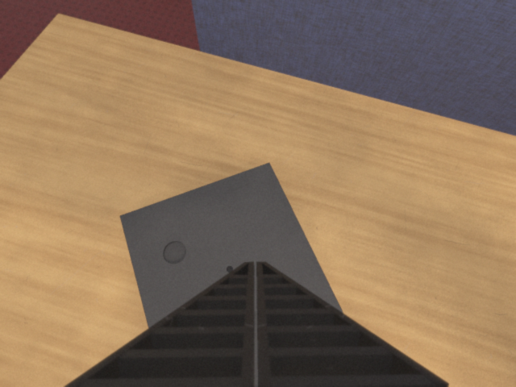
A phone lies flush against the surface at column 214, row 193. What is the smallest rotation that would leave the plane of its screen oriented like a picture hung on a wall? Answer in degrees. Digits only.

90

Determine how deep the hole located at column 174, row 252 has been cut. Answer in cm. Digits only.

0.3

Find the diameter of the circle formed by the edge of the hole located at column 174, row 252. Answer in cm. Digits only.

1.5

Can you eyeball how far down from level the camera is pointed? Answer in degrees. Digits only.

68

